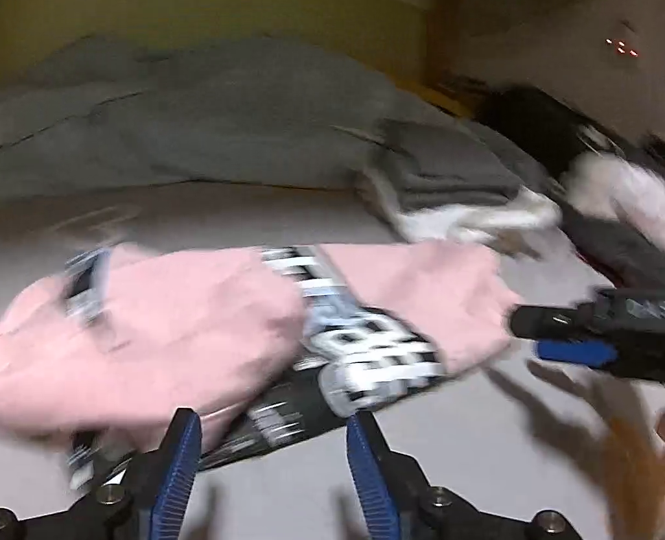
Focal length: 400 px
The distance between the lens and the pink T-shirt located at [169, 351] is 16 cm.
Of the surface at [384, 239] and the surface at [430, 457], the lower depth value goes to the surface at [430, 457].
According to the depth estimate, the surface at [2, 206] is 40 cm from the camera.
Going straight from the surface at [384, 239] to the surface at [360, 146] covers 28 cm.
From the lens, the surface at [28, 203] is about 42 cm away.
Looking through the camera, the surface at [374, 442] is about 9 cm away.
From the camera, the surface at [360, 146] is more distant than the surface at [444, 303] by 37 cm.
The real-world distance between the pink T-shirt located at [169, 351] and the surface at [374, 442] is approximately 10 cm.
